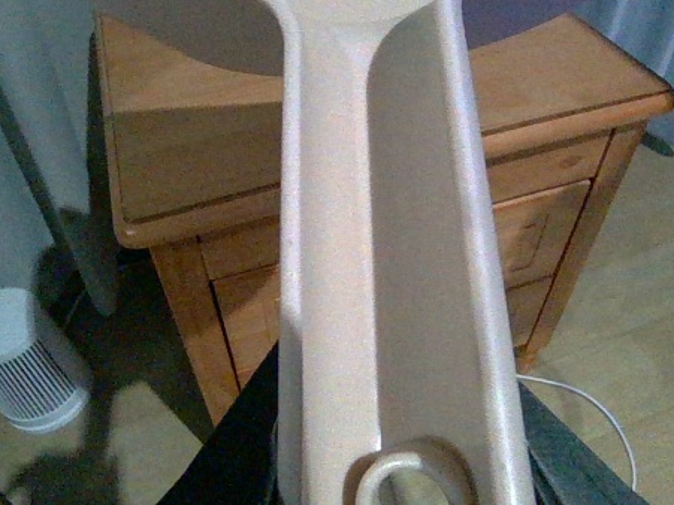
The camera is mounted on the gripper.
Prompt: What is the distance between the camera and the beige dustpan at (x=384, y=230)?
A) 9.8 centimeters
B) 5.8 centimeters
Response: A

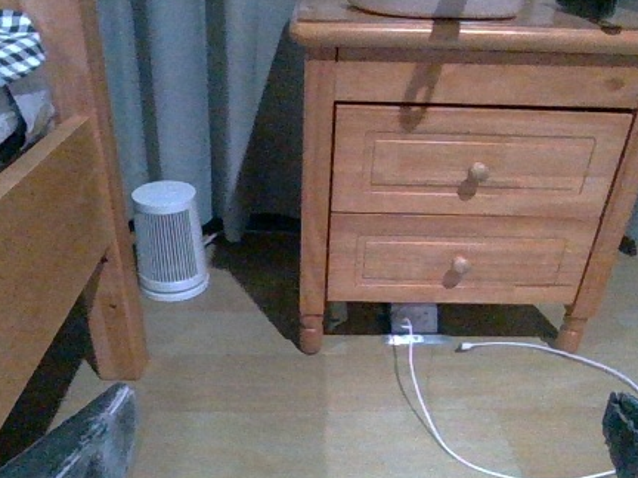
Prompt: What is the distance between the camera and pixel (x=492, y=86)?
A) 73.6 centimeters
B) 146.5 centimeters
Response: A

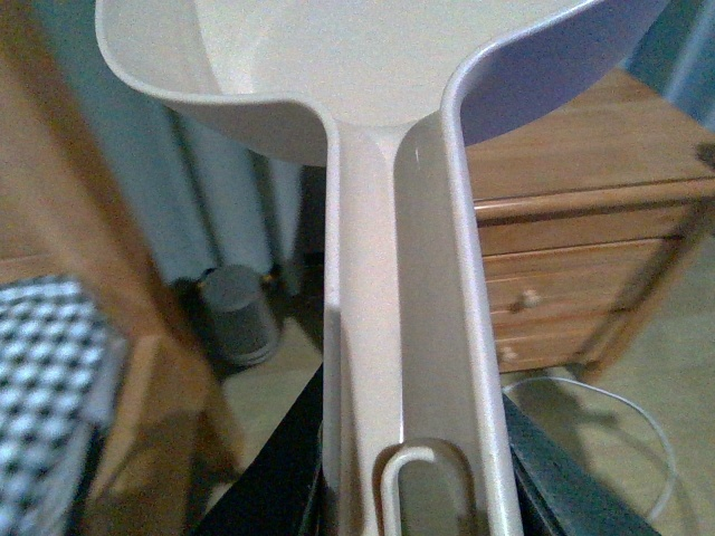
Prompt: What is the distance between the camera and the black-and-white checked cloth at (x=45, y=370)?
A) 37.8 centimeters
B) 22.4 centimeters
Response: A

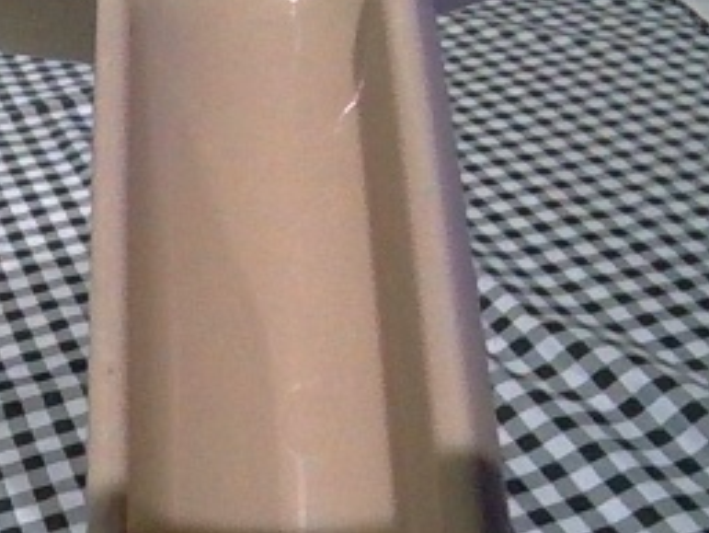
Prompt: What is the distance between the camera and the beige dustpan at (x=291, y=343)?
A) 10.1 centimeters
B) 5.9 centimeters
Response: A

